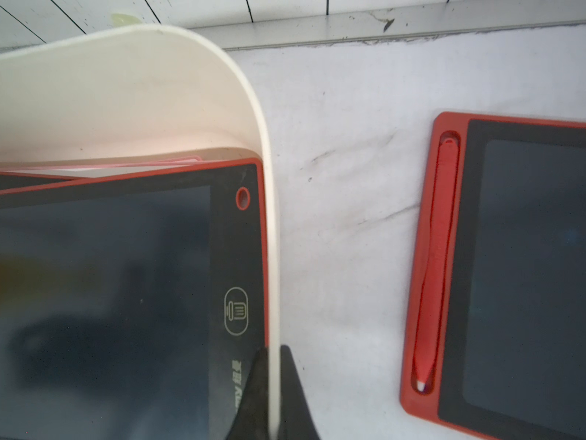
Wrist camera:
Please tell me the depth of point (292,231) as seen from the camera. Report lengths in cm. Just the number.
14

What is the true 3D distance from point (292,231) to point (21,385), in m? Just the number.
0.16

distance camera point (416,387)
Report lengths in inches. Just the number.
5

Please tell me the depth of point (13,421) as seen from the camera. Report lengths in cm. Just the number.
12

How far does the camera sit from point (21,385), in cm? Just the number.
12

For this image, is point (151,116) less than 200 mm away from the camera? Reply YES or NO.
YES

